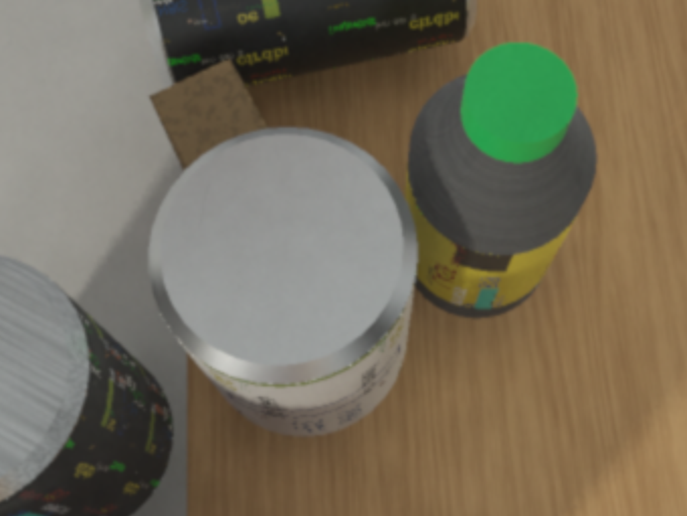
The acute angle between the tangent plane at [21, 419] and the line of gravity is 90°.
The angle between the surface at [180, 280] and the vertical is 90°.
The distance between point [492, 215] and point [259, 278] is 6.9 centimeters.
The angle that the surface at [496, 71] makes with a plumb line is 90°.
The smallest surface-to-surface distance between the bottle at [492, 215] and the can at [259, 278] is 0.8 centimeters.
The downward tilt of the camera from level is 72°.
